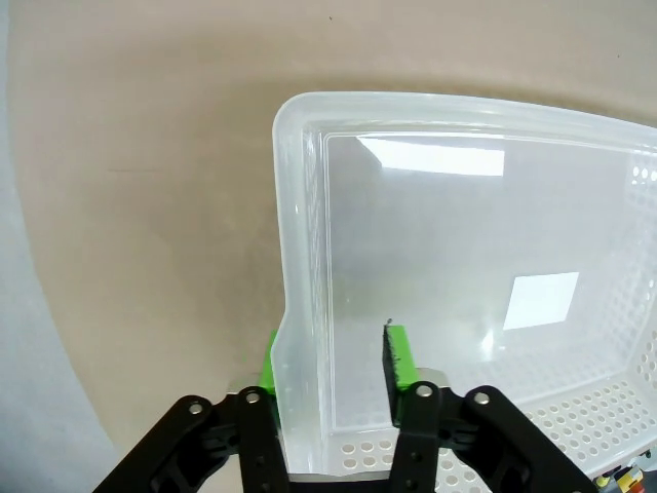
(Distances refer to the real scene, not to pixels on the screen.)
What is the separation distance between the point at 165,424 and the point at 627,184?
25.6cm

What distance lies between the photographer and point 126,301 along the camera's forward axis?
0.591 feet

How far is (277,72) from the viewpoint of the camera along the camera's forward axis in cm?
14.4

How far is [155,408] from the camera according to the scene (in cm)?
21.1

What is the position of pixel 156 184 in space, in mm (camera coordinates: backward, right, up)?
(-158, -79, 31)

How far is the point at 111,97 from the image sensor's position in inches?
5.53

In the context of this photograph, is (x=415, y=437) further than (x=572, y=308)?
No

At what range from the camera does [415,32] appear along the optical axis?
139 mm

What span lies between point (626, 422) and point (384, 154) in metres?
0.258

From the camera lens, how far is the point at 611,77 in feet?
0.479

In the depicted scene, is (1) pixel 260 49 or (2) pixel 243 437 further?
(1) pixel 260 49

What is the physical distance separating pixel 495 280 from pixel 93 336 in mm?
234

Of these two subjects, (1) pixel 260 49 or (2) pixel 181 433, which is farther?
(1) pixel 260 49

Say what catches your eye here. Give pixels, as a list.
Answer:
- basket wall [298,205]

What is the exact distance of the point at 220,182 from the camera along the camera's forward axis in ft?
0.526

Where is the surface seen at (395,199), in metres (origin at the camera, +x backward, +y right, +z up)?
(-0.167, 0.031, 0.024)

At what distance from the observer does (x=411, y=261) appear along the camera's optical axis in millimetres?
180

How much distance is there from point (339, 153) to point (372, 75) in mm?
37
